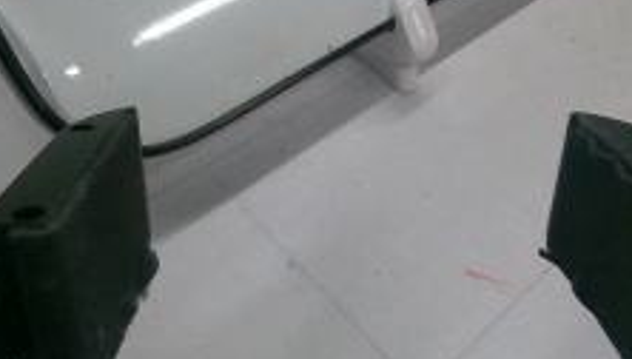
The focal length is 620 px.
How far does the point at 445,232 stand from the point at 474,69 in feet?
0.249

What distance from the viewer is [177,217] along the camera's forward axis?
0.593 ft

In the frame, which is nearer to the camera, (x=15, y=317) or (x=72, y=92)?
(x=15, y=317)

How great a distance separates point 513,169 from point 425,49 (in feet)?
0.163

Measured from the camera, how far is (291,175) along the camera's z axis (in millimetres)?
195

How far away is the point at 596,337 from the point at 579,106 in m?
0.094

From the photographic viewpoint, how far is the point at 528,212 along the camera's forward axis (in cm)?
19.7

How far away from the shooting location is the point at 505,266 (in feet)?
0.604

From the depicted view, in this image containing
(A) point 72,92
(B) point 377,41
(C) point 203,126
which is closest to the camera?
(A) point 72,92

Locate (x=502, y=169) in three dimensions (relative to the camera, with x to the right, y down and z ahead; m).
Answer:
(0.062, -0.003, 0.207)

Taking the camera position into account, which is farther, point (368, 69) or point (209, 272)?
point (368, 69)

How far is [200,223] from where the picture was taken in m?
0.180

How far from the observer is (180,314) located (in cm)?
16.3

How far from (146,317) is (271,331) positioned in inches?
1.31

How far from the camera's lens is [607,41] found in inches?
10.05

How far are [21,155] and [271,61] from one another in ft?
0.268

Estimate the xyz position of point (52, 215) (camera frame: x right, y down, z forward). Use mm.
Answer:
(-33, 4, 76)

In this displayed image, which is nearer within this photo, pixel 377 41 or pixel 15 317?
pixel 15 317

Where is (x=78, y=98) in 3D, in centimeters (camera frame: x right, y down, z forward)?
(-5.6, -1.9, 14.7)

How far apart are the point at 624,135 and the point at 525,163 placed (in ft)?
0.381

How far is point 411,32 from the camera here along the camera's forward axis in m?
0.201

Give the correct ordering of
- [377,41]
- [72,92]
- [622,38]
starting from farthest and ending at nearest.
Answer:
1. [622,38]
2. [377,41]
3. [72,92]

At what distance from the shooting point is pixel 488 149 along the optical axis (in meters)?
0.212
